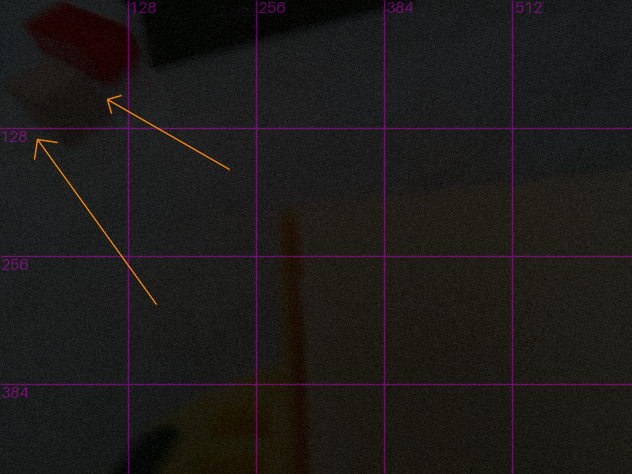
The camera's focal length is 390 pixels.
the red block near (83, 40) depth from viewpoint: 230 mm
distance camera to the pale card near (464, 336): 57 mm
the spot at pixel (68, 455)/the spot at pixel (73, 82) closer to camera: the spot at pixel (68, 455)
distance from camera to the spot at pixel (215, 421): 64 mm
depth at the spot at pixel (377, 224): 67 mm
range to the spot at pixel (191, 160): 202 mm
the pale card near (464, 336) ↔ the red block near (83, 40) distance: 270 mm
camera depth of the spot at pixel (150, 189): 193 mm
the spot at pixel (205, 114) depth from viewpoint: 220 mm
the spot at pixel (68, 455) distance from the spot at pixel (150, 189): 117 mm
